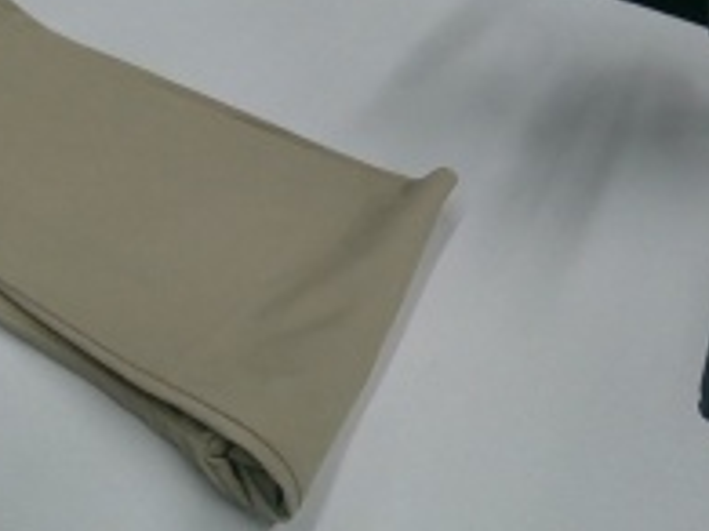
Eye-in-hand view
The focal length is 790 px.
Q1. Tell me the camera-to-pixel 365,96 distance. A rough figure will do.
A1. 440 millimeters or so.

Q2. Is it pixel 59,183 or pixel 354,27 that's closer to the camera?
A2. The nearer one is pixel 59,183.

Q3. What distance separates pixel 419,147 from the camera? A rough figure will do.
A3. About 417 millimeters.

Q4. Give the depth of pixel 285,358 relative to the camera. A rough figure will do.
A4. About 281 millimeters from the camera.

